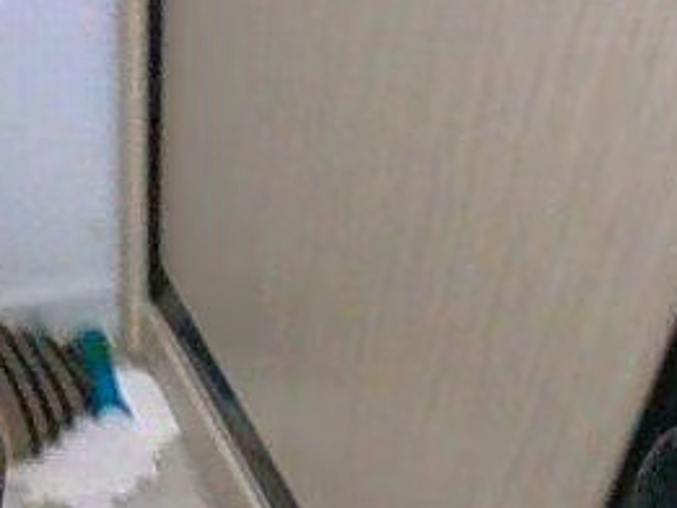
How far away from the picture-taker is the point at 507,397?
0.634 meters

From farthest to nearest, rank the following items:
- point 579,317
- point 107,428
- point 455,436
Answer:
point 107,428 > point 455,436 > point 579,317

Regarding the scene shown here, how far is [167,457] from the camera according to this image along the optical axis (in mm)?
1172

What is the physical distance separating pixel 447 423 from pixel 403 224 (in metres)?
0.136

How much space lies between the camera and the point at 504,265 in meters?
0.621

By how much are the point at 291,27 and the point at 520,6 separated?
0.950 feet

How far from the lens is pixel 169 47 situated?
110.4 centimetres

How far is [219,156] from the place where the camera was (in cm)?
102.1

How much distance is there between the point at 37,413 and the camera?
1.134 m

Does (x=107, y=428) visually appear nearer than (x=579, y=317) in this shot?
No

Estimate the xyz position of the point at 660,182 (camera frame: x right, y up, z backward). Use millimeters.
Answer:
(146, 31, -505)

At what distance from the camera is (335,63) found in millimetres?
777

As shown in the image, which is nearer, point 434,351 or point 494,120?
point 494,120

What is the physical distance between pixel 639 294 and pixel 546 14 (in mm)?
151

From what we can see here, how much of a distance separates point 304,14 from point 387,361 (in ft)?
0.868

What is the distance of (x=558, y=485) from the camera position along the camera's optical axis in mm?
600

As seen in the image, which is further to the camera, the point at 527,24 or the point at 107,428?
the point at 107,428

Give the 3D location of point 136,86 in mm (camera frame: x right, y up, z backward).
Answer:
(-219, 178, -1156)

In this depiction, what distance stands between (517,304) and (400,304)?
137mm

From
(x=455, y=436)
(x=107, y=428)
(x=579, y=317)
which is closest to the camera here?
(x=579, y=317)

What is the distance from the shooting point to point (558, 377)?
23.13 inches

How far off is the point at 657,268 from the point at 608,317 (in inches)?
1.78

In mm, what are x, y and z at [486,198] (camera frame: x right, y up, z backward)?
(84, 31, -629)
